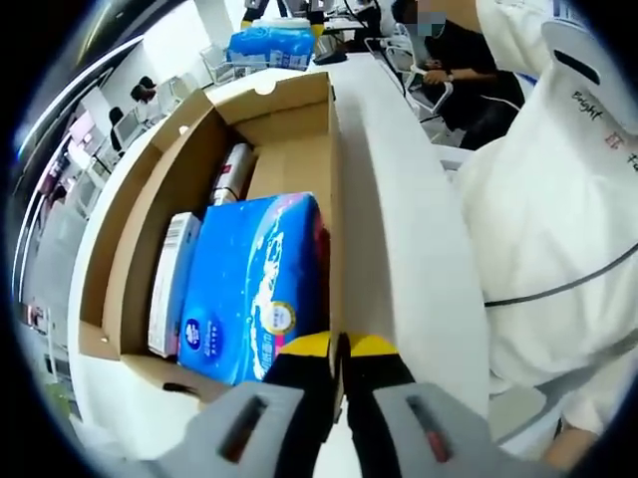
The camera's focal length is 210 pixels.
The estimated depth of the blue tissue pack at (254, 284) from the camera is 12.5cm.
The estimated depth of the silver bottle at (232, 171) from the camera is 22.3cm.
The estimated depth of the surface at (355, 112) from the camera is 28.9cm.
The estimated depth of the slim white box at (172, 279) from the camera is 13.0cm.
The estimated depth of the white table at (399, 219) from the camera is 19.3cm.
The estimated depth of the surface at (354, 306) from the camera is 16.3cm.
